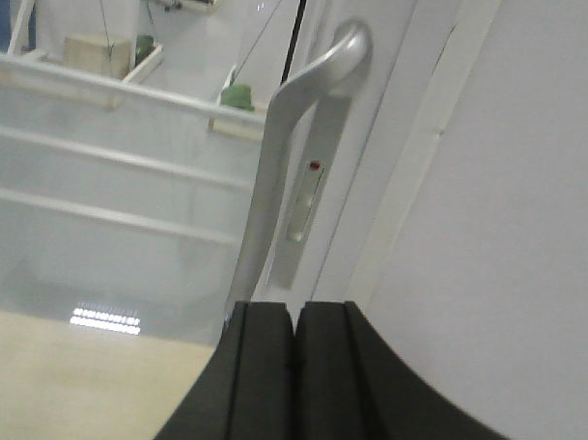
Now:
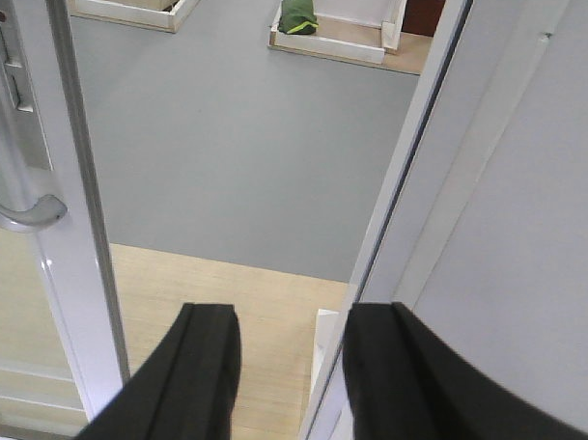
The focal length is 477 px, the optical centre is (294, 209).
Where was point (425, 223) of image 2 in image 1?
[346, 290]
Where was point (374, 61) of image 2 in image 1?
hidden
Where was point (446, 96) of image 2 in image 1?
[361, 177]
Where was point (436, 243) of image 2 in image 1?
hidden
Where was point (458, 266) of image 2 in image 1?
hidden
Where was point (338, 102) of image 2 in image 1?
hidden
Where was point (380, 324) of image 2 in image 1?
on the gripper
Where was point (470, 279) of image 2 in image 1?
hidden
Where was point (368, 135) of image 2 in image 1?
hidden
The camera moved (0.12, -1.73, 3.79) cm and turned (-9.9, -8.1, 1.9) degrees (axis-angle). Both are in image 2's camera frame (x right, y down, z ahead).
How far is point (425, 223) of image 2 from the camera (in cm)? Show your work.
Match in image 1: (346, 290)
Lens distortion: small
Corrected for the turn = (346, 290) rotated by (9.9, 8.1, -1.9) degrees = (416, 205)
Disparity in y = 205 - 223 = -18 px
Pixels from centre = 205 - 209 = -4 px
Depth = (focal length · move down - pixels from centre · move ahead) / disparity = (477 · (-1.73) - (-4) · 3.79) / (-18) = (-825.21 - (-15.16)) / (-18) = -810.05 / (-18) = 45.0 cm
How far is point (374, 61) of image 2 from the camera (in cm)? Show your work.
Match in image 1: hidden, so can't triangulate
Depth by eye ≈ 254.3 cm
